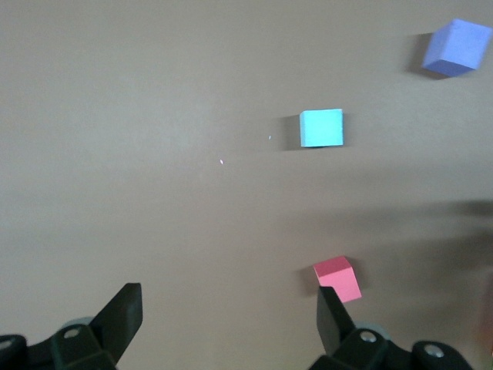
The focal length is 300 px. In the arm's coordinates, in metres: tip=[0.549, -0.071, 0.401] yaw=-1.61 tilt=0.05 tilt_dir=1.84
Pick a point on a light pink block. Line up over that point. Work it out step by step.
Light pink block: at (334, 273)
Where the gripper would land: (254, 198)
Offset right in the image ≈ 0.140 m
Offset up in the image ≈ -0.127 m
Image right, in the arm's axes = (cos(yaw), sin(yaw)) = (cos(-1.61), sin(-1.61)) = (-0.039, -0.999)
Image up, in the arm's axes = (-sin(yaw), cos(yaw)) = (0.999, -0.039)
Move = offset right × image right + offset up × image up = 0.140 × (-0.039, -0.999) + (-0.127) × (0.999, -0.039) = (-0.132, -0.135) m
Target = tip + move = (0.549, -0.071) + (-0.132, -0.135) = (0.417, -0.206) m
Distance to move = √((-0.132)² + (-0.135)²) = 0.189 m
Already lined up (within 0.02 m)? 0.189 ≥ 0.02, so no
